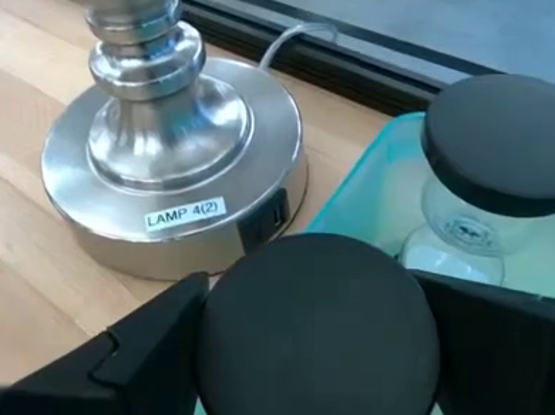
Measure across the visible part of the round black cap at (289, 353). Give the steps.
True span ~ 4.4 cm
Edge pixels: (197, 353), (437, 353)
Span in pixels = 437 - 197 = 240 px
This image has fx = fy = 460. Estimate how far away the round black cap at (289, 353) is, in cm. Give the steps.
Depth = focal length * true span / span in pixels = 460 * 4.4 / 240 = 8.4 cm
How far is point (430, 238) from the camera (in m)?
0.150
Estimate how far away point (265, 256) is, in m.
0.094
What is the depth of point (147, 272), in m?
0.210
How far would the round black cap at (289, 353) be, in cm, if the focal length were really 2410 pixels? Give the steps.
Depth = focal length * true span / span in pixels = 2410 * 4.4 / 240 = 44.2 cm
